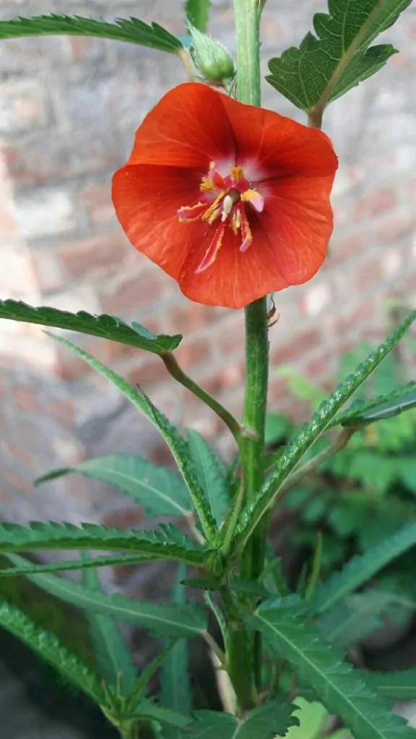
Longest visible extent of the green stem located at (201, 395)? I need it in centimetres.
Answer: Around 2.8 centimetres
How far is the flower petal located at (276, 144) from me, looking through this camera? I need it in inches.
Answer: Around 7.7 inches
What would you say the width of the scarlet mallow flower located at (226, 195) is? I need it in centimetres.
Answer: Around 5.4 centimetres
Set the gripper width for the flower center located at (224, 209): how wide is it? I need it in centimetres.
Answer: Around 2.0 centimetres
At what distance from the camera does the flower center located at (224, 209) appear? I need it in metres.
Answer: Around 0.210 metres
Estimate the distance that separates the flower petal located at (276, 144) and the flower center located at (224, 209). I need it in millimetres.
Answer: Around 22 millimetres
